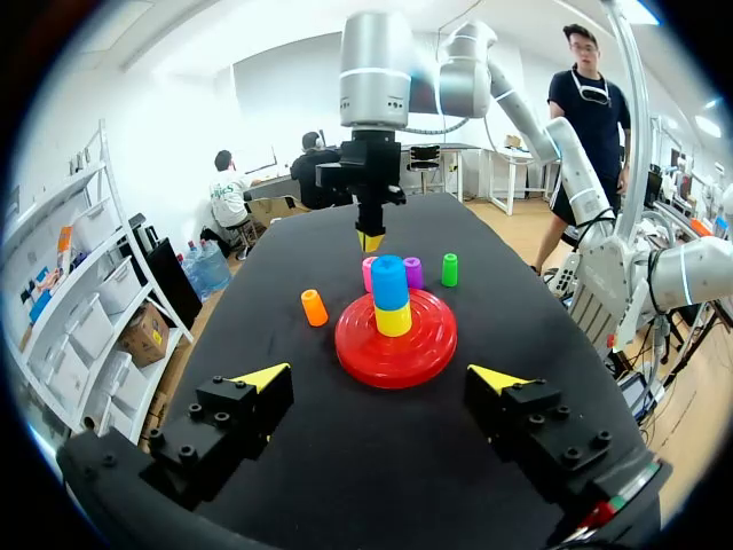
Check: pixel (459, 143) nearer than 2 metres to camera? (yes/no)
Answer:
No
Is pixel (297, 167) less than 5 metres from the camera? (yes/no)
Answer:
Yes
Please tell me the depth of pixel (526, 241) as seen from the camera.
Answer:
That's 1.94 metres.
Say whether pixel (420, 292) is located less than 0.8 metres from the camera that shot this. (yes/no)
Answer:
Yes
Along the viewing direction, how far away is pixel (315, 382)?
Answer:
Roughly 0.29 metres.
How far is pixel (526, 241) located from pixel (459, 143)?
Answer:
approx 1.88 metres
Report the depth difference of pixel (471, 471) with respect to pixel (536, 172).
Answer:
-2.58 metres, approximately.
